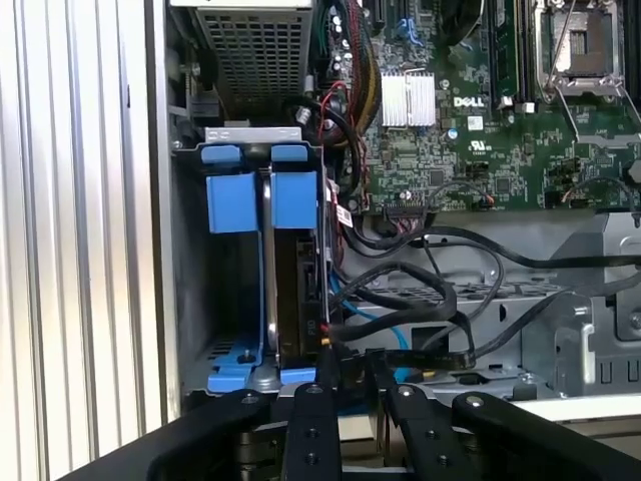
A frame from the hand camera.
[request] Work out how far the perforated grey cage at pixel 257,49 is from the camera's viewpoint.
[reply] Approx. 8 inches
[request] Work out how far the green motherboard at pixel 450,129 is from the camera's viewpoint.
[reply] Approx. 13 inches
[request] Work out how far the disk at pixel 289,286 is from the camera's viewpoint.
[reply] Approx. 7 inches
